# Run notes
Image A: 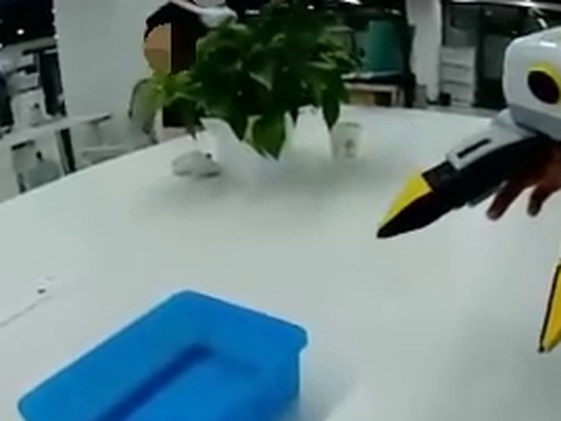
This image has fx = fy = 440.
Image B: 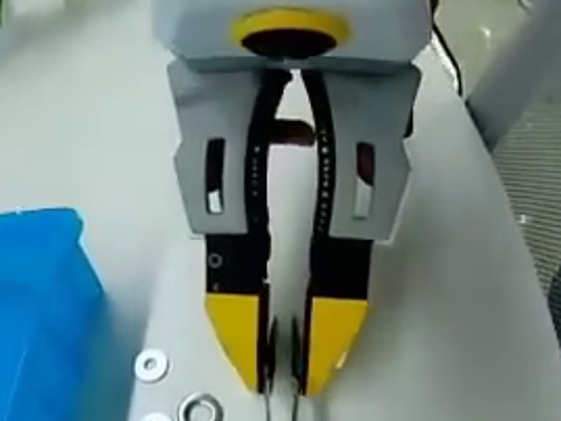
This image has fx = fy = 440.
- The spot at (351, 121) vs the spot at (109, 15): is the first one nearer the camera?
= yes
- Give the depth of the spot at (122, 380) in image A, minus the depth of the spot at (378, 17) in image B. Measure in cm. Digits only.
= 20
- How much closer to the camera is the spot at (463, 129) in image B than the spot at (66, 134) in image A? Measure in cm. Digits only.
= 330
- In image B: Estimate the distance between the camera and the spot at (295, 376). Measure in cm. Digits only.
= 18
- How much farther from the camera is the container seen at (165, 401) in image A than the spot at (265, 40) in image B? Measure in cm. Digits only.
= 19
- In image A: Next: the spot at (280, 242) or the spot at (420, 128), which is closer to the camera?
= spot at (280, 242)
